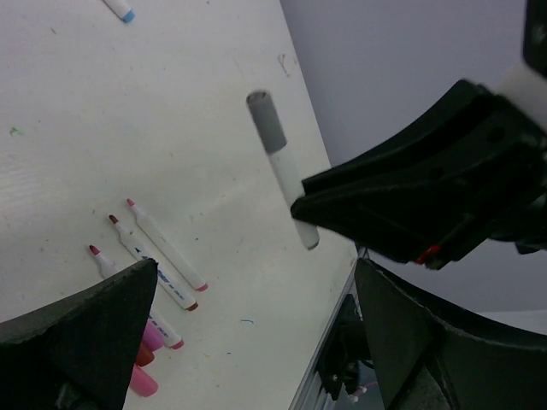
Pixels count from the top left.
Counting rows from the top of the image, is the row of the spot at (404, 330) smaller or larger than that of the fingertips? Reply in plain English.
The row number is larger for the spot at (404, 330).
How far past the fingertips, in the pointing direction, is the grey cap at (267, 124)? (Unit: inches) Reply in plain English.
Approx. 2 inches.
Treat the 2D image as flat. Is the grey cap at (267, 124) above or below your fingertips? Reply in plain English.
In the 2D image, the grey cap at (267, 124) is above the fingertips.
